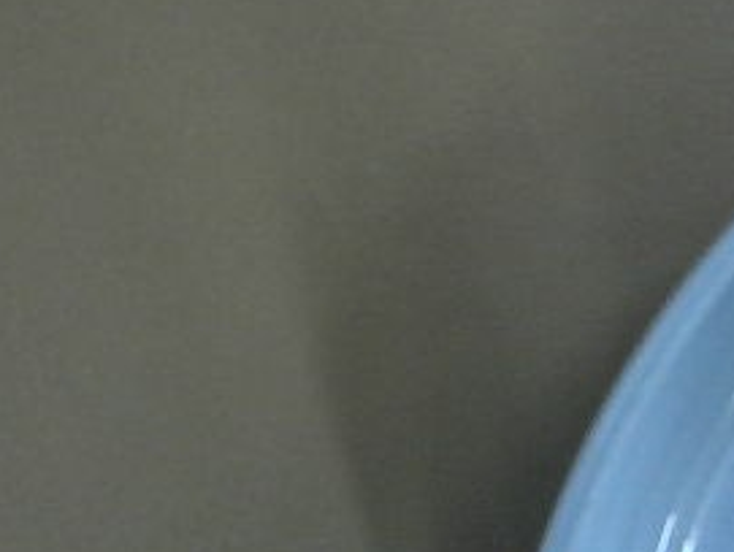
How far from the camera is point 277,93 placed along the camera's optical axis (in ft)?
0.483

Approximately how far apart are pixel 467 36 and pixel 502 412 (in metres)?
0.046

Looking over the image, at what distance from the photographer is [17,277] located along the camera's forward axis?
148 millimetres

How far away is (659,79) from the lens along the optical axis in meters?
0.151

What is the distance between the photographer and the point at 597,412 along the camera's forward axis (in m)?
0.157

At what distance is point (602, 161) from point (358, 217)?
0.100 feet

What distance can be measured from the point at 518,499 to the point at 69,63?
0.075m

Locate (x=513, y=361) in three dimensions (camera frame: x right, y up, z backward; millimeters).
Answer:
(18, -11, -155)

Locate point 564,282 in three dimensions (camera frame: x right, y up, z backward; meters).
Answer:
(0.024, -0.001, -0.154)

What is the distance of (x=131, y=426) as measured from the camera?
0.499 ft

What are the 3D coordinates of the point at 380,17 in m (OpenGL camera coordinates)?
(0.002, 0.030, -0.147)

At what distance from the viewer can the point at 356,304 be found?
0.152 metres

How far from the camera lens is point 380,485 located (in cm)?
15.6

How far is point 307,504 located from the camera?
0.511 ft

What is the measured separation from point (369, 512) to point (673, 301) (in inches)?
1.78

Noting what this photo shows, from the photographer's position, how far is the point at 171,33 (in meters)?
0.145

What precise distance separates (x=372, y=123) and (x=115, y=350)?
40 millimetres
